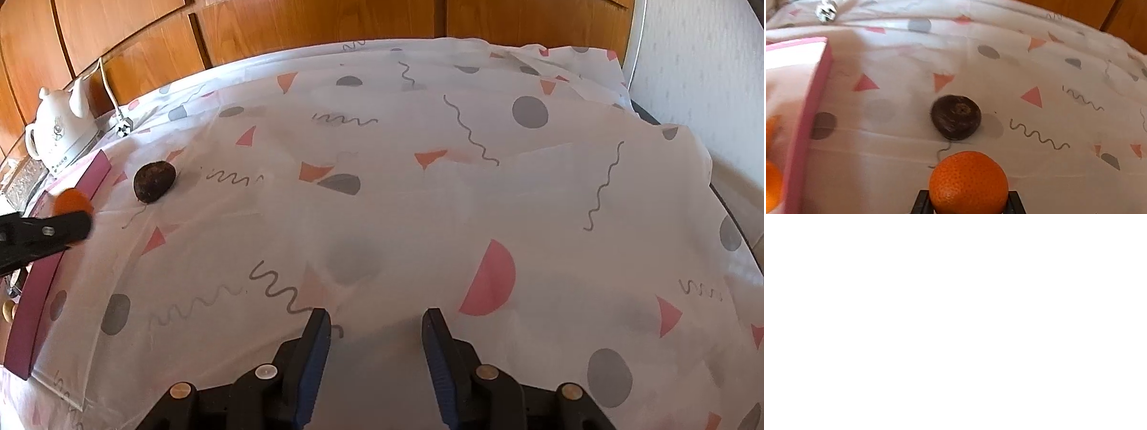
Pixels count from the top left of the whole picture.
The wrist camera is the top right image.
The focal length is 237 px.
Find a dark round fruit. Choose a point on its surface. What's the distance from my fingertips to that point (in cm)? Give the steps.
Where the fingertips would meet: at (966, 196), depth: about 13.1 cm
Dark round fruit: at (956, 117), depth: about 19.5 cm
Ahead = object depth - fingertip depth = 19.5 - 13.1 = 6.4 cm
Right of the fingertips: about -0.8 cm
Down from the fingertips: about -5.0 cm
Total distance = sqrt(ahead^2 + right^2 + down^2) = sqrt(6.4^2 + (-0.8)^2 + (-5.0)^2) = 8.2 cm
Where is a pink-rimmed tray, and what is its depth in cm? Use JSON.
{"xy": [804, 117], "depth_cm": 15.3}
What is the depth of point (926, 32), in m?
0.279
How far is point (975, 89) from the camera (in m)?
0.249
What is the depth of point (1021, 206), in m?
0.101
